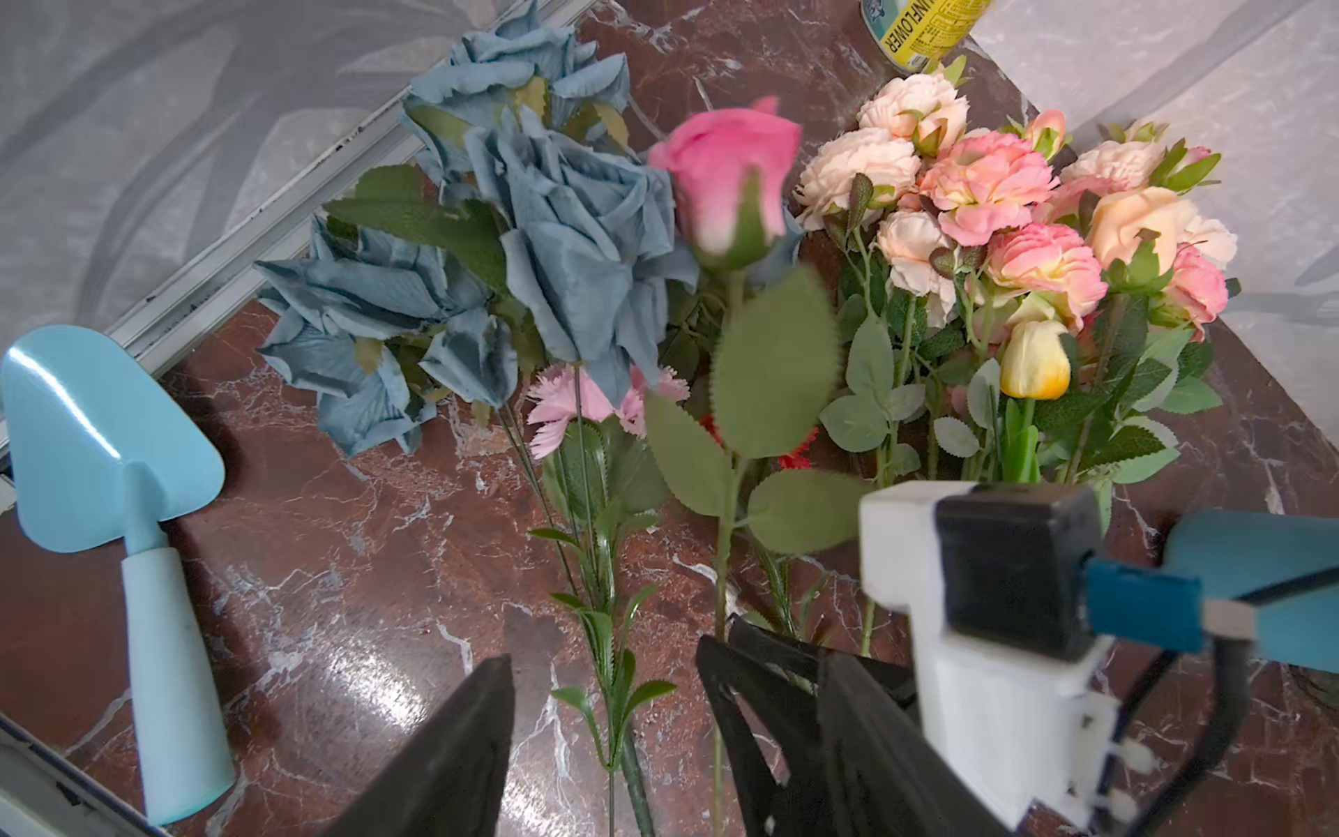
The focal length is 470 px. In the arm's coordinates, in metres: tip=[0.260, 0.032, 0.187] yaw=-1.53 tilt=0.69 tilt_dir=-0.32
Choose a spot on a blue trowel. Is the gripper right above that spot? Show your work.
Blue trowel: pixel (123, 508)
Spot straight below the gripper: (589, 578)
Gap right in the image ≈ -0.204 m
Gap up in the image ≈ 0.032 m
Image right, in the arm's axes = (cos(yaw), sin(yaw)) = (cos(-1.53), sin(-1.53)) = (0.041, -0.999)
Image up, in the arm's axes = (-sin(yaw), cos(yaw)) = (0.999, 0.041)
Move = gap right × image right + gap up × image up = -0.204 × (0.041, -0.999) + 0.032 × (0.999, 0.041) = (0.024, 0.205) m
Goal = tip + move = (0.260, 0.032) + (0.024, 0.205) = (0.284, 0.237) m
Distance to move = √(0.024² + 0.205²) = 0.206 m
Lined up (within 0.02 m)? 0.206 ≥ 0.02, so no
